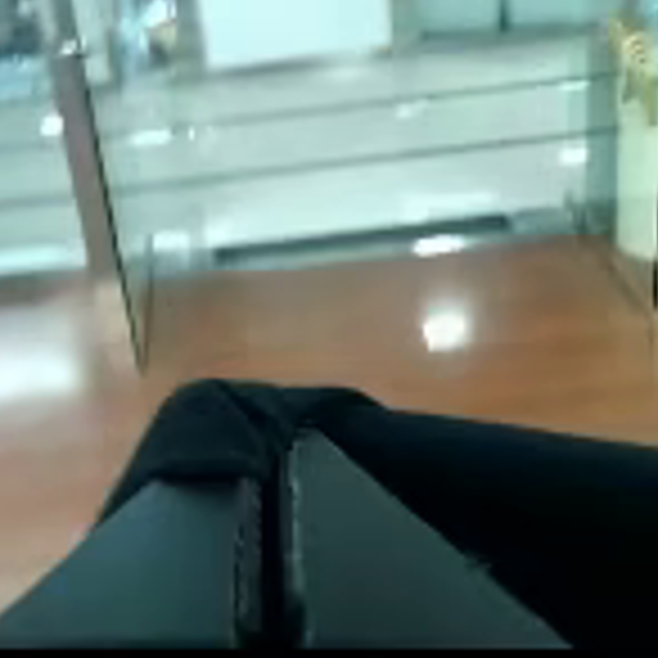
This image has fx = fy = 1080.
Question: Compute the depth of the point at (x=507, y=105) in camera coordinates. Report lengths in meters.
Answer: Approximately 1.338 meters.

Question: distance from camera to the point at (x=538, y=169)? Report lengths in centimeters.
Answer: Approximately 138.0 centimeters.

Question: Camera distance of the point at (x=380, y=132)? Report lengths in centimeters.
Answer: Approximately 134.0 centimeters.

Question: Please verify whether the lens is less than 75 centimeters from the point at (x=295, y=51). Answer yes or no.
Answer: No.

